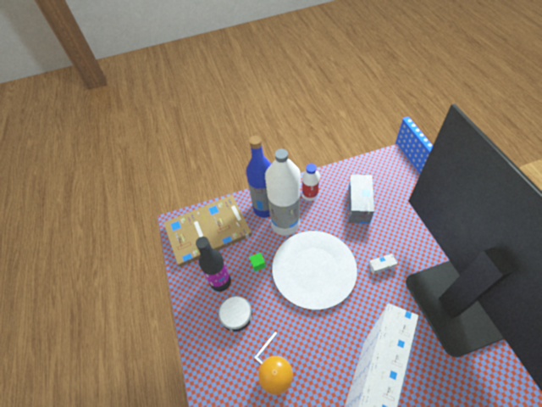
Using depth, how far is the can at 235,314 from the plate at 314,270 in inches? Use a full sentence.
Measured in 3D, the distance from the can at 235,314 to the plate at 314,270 is 9.7 inches.

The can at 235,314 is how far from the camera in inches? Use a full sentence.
Measured from the camera, the can at 235,314 is 35.1 inches away.

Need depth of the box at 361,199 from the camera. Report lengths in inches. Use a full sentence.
The box at 361,199 is at a depth of 40.3 inches.

